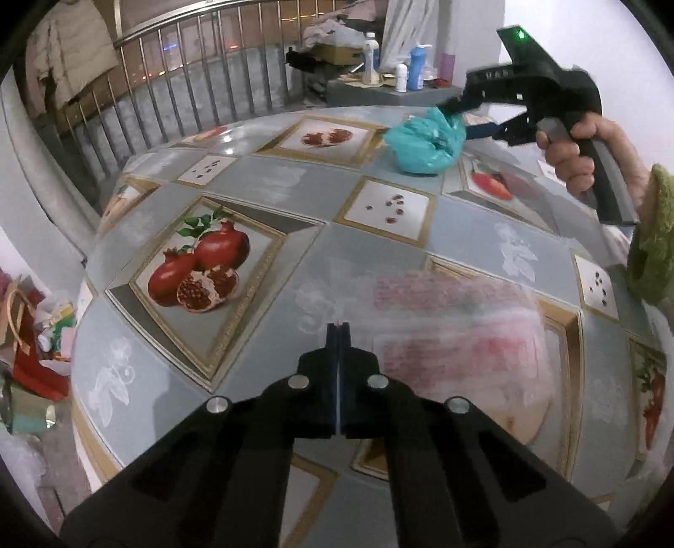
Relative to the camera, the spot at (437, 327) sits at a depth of 133mm.
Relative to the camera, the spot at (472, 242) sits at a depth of 173mm.
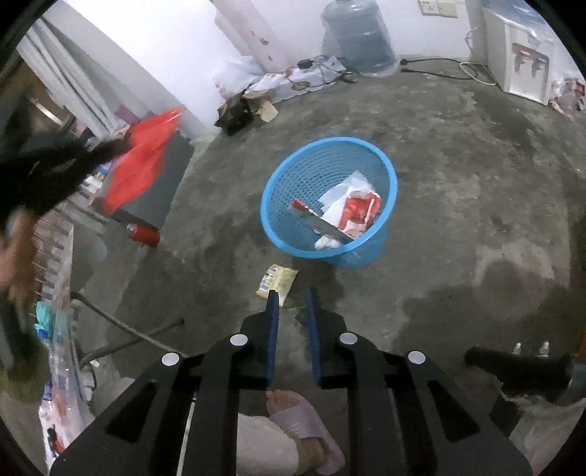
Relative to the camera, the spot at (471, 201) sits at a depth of 420mm.
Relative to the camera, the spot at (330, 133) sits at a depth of 724mm.
